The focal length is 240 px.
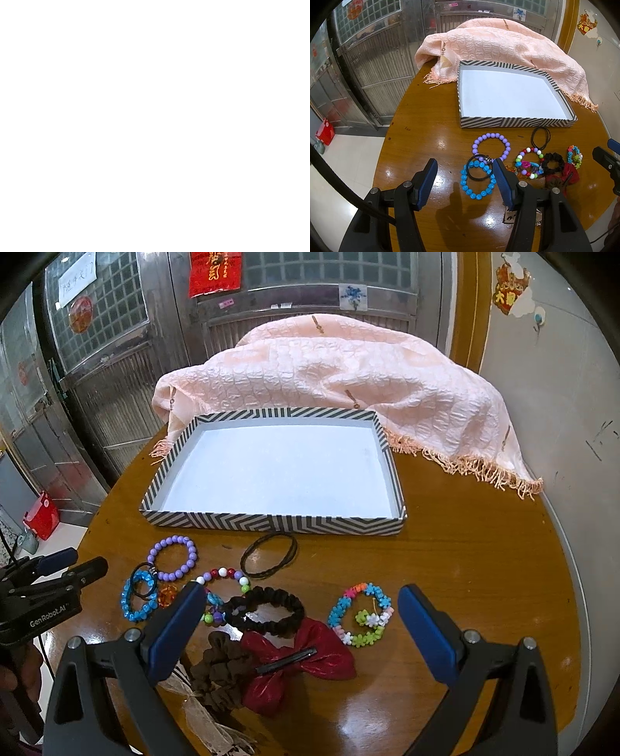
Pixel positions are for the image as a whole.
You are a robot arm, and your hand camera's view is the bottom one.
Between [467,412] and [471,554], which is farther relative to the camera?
[467,412]

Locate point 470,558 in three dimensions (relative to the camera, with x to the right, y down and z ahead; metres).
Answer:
(0.212, 0.052, 0.235)

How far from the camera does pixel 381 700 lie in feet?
0.51

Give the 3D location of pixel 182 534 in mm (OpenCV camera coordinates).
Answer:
(-154, 24, 283)

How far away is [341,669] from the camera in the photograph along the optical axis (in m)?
0.17

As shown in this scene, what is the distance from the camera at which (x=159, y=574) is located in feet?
0.78

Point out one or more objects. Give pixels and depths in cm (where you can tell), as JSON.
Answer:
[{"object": "purple bracelet", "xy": [174, 556]}, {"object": "black hair ties", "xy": [269, 554]}, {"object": "shallow striped tray", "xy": [271, 521], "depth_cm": 25.5}, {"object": "brown scrunchie", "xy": [221, 671], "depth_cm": 15.6}, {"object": "peach fringed cloth", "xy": [349, 380], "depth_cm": 37.1}, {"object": "red bow", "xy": [302, 659], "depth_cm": 17.6}]

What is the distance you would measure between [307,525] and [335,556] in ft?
0.15

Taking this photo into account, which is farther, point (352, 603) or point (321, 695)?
point (352, 603)

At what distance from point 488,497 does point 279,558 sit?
33.9 cm

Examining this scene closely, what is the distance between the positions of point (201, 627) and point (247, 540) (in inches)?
4.48

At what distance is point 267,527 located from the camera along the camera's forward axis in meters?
0.27

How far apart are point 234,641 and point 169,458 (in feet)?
0.98

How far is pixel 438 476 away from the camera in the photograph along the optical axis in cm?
32.6

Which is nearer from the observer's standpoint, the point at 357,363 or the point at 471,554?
the point at 471,554

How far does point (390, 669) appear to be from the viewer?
17.4 centimetres

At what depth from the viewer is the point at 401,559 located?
0.25 m

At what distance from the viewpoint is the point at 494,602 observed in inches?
7.72
